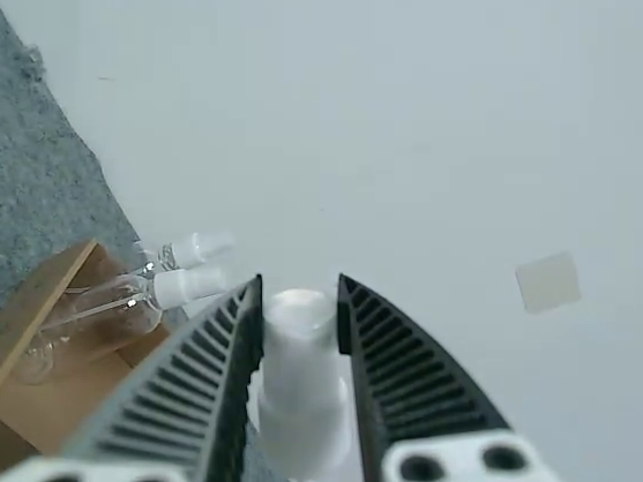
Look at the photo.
[request] Depth to the surface at 479,299, please. Report lengths in m. A rough figure will do.
[reply] 0.55
[request] What's the as-the-crow-flies distance from the surface at 142,123 to the surface at 590,351 (m)? A rough figure will do.
[reply] 0.53
[request] Please report the distance between the lens and the surface at 555,58. Report lengths in m. A rough figure will do.
[reply] 0.49
[request] What is the distance between the surface at 128,6 and the surface at 479,299, measured point to point (m)? A rough figure will do.
[reply] 0.45
[request] How far into the scene is the surface at 290,226, counting from the camera (m)? A rough figure will do.
[reply] 0.53
